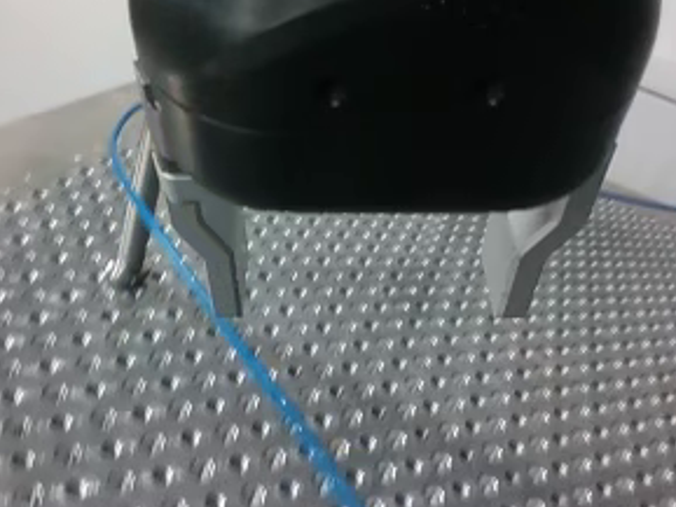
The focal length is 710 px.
**Question:** depth from camera for pixel [410, 127]
Report lengths in millimeters. Roughly is fine.
**Answer:** 83

**Question:** Is it more than 2900mm from the camera to pixel [115, 57]? Reply YES or NO.
**Answer:** NO.

**Question:** Given pixel [674, 220] and pixel [223, 438], return the one farther from the camera.
**Answer:** pixel [674, 220]

**Question:** Which has the lower depth value, pixel [305, 73] or pixel [335, 484]?
**Answer:** pixel [305, 73]

